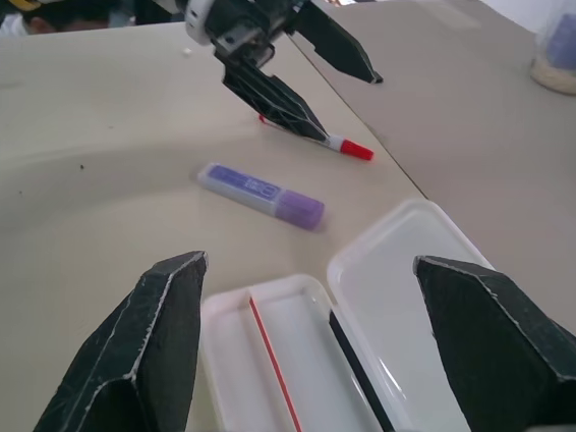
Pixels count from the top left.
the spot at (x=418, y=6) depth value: 0.71m
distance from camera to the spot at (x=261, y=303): 0.28m
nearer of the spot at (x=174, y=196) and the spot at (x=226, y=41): the spot at (x=226, y=41)
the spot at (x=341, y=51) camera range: 0.28m
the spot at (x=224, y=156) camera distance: 0.39m
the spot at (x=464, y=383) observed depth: 0.08m
